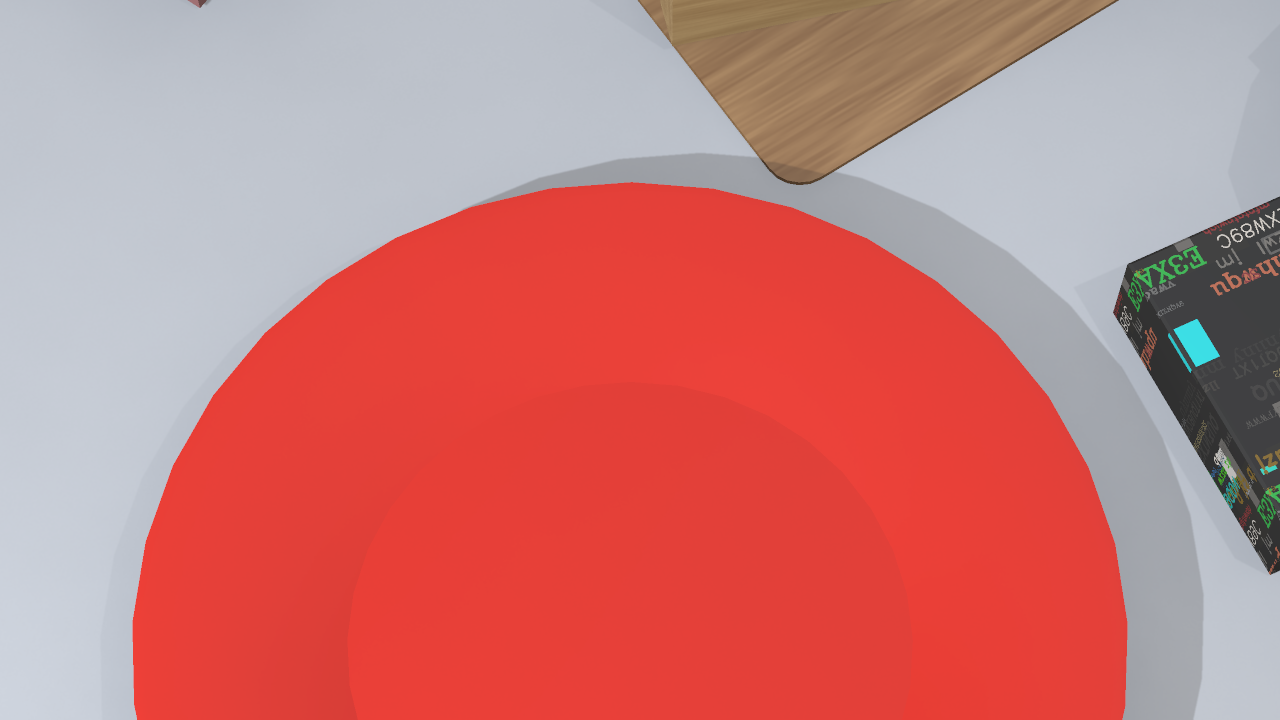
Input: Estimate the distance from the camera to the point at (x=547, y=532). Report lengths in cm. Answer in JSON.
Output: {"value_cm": 83.9}
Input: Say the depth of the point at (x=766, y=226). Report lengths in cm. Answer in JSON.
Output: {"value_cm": 86.3}
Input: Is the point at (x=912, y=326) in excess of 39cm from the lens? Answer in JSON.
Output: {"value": true}
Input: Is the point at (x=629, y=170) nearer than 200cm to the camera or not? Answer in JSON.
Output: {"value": true}
